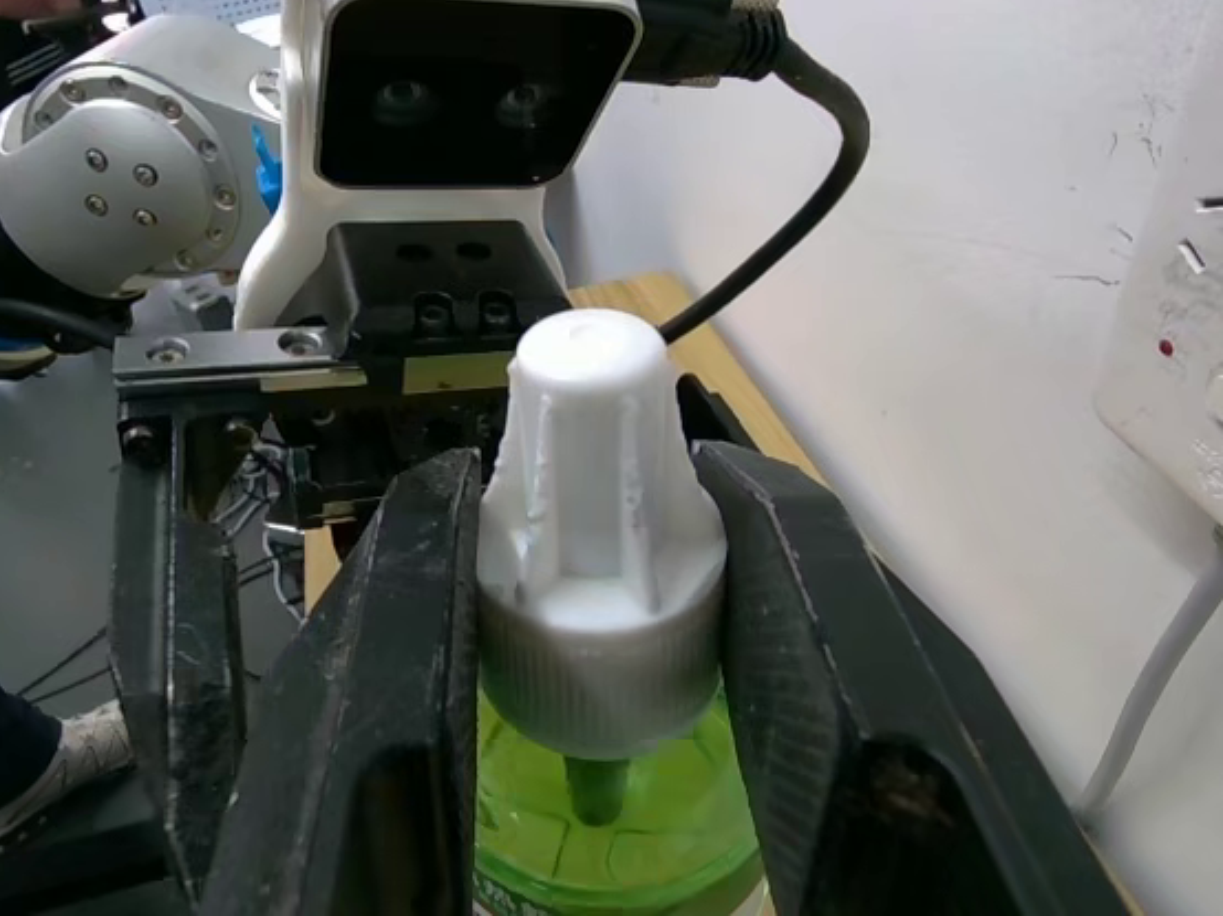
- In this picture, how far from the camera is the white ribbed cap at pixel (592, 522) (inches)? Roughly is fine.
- Approximately 3 inches.
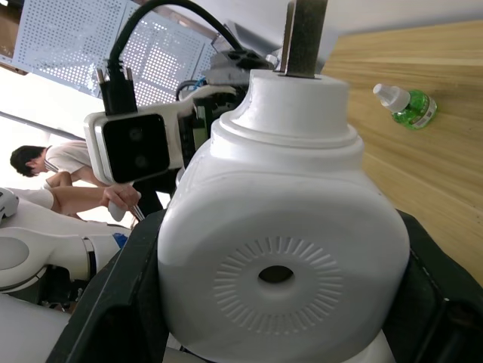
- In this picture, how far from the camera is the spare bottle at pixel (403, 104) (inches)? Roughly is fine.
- Approximately 14 inches.
